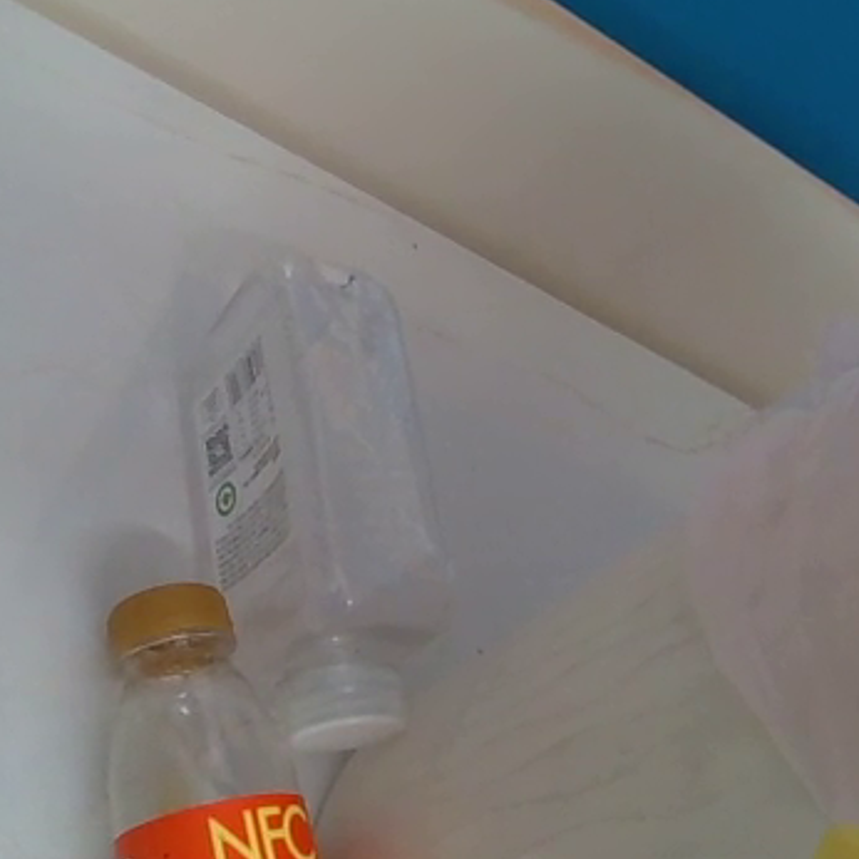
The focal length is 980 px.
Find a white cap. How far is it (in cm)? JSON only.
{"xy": [343, 703], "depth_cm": 30.7}
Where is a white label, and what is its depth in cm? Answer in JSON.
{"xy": [244, 480], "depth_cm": 34.3}
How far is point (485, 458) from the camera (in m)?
0.461
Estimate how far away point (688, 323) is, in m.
0.550
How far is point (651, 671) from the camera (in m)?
0.210
